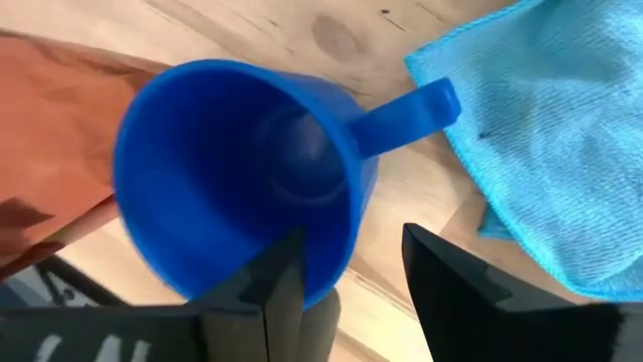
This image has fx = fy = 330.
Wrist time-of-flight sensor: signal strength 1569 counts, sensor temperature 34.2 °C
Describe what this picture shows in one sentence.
A dark gripper reaches toward a blue mug on a wooden surface, with a light blue cloth on the right and an orange-brown material on the left.
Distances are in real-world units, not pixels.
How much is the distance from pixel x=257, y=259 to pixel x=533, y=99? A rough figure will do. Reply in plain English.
The distance from pixel x=257, y=259 to pixel x=533, y=99 is 14 cm.
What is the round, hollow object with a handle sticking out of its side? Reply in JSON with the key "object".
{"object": "mug"}
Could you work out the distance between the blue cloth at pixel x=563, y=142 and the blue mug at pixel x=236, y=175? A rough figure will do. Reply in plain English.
The Euclidean distance from the blue cloth at pixel x=563, y=142 to the blue mug at pixel x=236, y=175 measures 16 cm.
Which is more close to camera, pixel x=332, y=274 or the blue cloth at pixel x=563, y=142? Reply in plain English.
Between the blue cloth at pixel x=563, y=142 and pixel x=332, y=274, the nearer to the camera turns out to be pixel x=332, y=274.
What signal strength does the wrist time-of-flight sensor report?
1569 counts
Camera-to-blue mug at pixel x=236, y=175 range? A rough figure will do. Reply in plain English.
The scene depth at the blue mug at pixel x=236, y=175 is 17 cm.
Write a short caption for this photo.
Blue mug near a gripper
